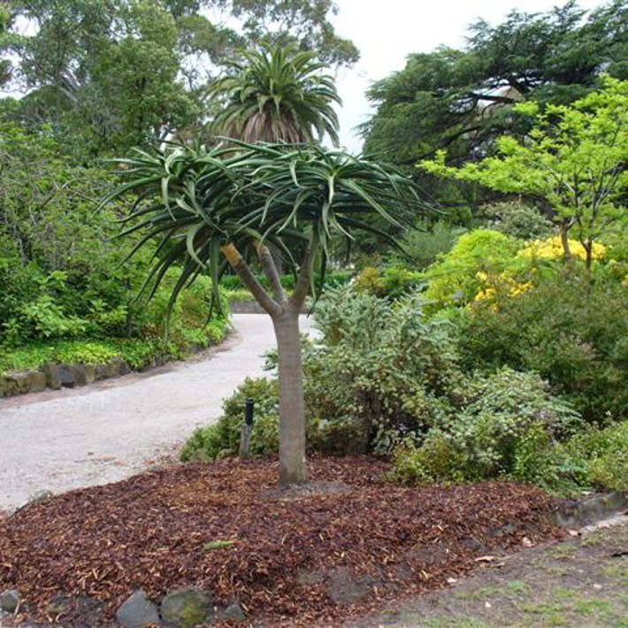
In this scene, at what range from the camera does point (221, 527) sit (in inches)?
131

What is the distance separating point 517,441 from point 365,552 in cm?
161

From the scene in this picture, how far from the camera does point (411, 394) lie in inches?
200

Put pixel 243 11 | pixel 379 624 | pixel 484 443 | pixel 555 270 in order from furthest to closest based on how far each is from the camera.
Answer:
pixel 243 11, pixel 555 270, pixel 484 443, pixel 379 624

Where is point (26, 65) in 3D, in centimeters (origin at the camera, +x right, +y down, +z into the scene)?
(-974, -845, 2377)

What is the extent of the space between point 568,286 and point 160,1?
2696 cm

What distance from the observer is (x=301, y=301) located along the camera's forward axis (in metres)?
4.05

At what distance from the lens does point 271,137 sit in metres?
20.1

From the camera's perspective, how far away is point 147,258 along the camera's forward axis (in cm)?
1158

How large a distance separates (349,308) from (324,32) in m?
29.2

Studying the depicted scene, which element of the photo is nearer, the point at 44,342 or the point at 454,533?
the point at 454,533

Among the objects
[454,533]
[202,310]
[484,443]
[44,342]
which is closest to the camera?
[454,533]

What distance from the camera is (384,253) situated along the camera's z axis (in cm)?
2433

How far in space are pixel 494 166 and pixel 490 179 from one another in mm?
176

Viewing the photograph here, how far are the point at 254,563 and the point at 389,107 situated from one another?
2348 cm

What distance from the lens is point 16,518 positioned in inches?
156

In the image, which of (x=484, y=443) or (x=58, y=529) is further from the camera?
(x=484, y=443)

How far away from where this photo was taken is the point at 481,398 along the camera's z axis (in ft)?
16.5

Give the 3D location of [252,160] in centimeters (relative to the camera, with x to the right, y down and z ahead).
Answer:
(-33, -82, 373)

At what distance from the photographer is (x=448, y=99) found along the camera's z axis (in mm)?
22984

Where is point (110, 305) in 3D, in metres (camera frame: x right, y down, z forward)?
(-3.31, -0.14, 11.38)

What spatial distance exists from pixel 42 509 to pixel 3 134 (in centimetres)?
863

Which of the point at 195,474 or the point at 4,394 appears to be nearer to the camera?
the point at 195,474
